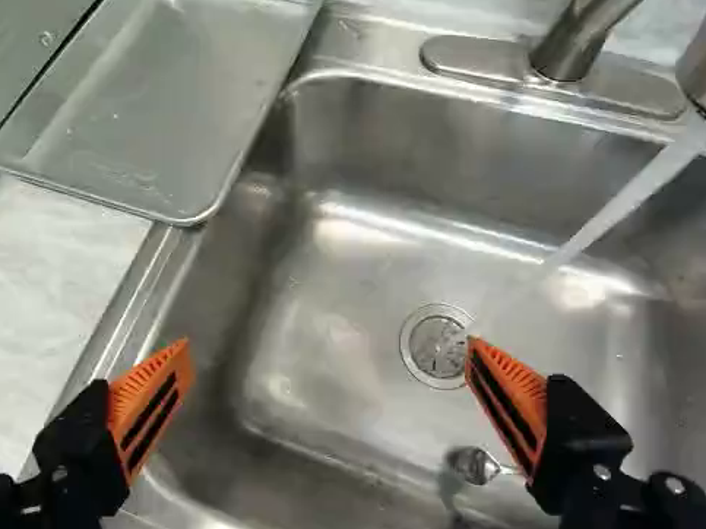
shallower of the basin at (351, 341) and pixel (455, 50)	pixel (455, 50)
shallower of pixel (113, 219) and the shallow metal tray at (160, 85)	pixel (113, 219)
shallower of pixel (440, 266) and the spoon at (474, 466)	the spoon at (474, 466)
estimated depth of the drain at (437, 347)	48 cm
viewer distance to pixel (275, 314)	47 cm
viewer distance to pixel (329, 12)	39 cm
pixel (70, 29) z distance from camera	34 cm
